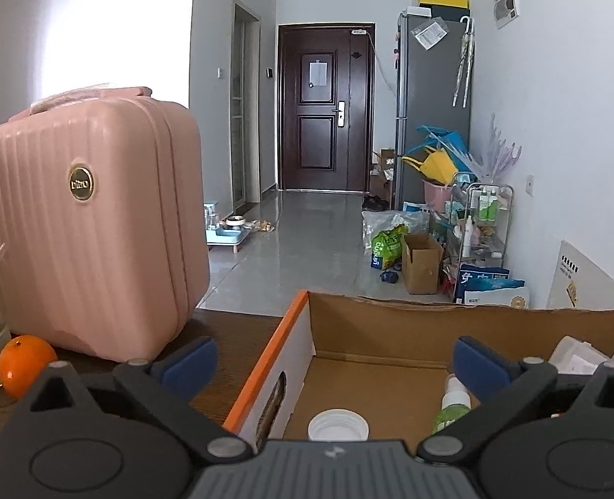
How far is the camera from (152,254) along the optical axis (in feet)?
0.89

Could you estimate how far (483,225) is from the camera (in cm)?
161.7

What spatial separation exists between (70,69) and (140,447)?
3297 mm

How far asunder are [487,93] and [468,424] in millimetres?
2435

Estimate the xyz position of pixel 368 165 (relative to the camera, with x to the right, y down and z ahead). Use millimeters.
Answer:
(726, -1012, 4334)

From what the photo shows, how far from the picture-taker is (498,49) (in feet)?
5.59

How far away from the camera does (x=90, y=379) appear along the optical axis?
8.4cm

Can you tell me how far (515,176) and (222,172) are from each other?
7.604 feet

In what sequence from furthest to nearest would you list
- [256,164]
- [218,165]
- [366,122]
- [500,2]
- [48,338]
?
[366,122] > [256,164] > [218,165] > [500,2] > [48,338]

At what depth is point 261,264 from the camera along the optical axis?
249.2cm

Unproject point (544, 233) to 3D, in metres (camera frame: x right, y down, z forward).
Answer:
(0.947, -0.064, 1.262)

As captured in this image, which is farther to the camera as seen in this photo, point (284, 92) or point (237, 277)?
point (284, 92)

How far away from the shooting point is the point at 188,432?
0.06m

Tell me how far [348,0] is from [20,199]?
4.47 m

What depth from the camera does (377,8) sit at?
3591 millimetres

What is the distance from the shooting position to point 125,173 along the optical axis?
235 mm

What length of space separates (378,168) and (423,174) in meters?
1.52

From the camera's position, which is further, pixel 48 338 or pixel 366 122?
pixel 366 122

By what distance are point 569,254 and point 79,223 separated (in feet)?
4.37

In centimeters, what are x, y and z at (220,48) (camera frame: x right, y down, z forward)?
(-72.6, -161.7, 263.2)

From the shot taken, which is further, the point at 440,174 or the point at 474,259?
the point at 440,174

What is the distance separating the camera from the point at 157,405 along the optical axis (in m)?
0.07

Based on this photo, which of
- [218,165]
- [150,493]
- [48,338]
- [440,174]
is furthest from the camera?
[218,165]
